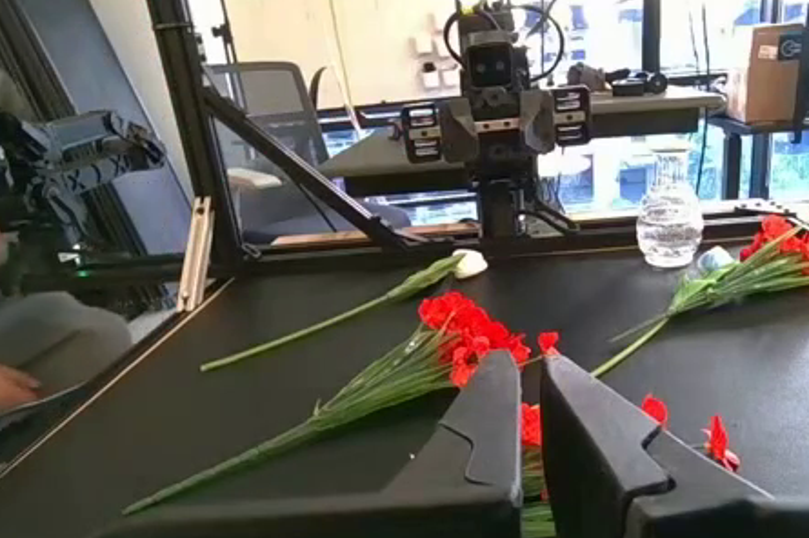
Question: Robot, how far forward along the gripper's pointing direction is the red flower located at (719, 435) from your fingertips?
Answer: 20 cm

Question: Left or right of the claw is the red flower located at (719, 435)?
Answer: right

